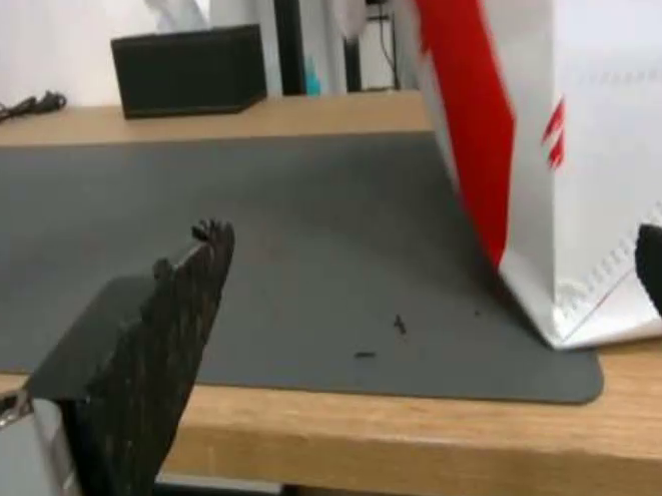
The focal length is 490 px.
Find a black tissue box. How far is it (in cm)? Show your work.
Position in the image: (202, 71)
Edge pixels: (118, 80), (264, 66)
Apparent span = √((264 - 118)² + (80 - 66)²) = 147 px
True span ≈ 22.8 cm
Distance from the camera = focal length · true span / apparent span = 490 · 22.8 / 147 = 76.0 cm
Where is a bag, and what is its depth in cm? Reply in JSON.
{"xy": [646, 51], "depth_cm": 20.9}
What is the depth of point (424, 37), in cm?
26.5
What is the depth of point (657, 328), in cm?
23.9
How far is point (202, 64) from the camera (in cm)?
75.0
